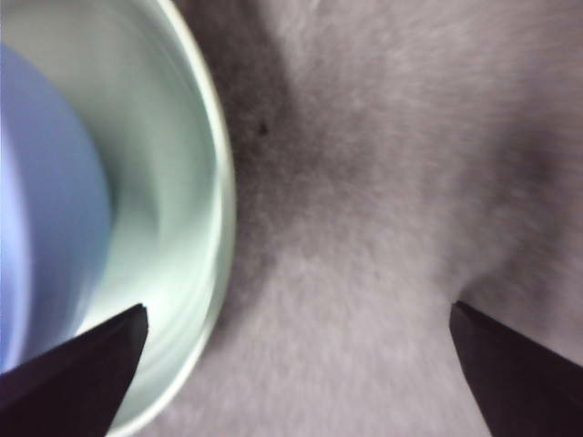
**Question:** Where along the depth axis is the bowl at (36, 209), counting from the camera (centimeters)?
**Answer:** About 10.8 cm.

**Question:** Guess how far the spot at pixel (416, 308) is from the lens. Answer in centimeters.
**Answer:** I'd say 13.3 cm.

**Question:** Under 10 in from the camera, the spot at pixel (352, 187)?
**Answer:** Yes.

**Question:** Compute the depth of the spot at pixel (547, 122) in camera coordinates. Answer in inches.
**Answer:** Looks like 4.6 in.

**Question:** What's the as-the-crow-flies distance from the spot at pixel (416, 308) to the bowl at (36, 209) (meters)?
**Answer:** Approximately 0.114 m.

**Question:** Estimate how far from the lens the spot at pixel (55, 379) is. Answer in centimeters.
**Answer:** 8.3 cm or so.

